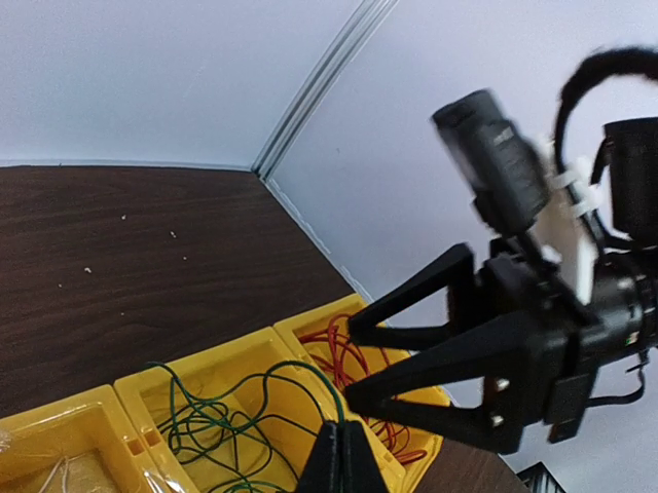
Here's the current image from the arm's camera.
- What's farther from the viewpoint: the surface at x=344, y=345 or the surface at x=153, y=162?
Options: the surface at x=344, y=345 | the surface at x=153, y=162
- the surface at x=153, y=162
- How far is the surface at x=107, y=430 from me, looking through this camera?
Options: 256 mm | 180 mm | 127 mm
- 127 mm
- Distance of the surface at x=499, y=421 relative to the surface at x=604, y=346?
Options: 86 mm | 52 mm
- 52 mm
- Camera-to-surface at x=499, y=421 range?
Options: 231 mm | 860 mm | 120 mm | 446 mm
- 120 mm
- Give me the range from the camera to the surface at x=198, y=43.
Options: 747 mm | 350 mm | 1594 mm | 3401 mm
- 350 mm
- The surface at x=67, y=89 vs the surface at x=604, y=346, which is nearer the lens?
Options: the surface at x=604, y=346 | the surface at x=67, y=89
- the surface at x=604, y=346
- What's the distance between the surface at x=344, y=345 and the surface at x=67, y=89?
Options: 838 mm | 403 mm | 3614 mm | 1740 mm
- 403 mm
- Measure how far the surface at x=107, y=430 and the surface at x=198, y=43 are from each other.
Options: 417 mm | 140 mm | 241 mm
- 417 mm
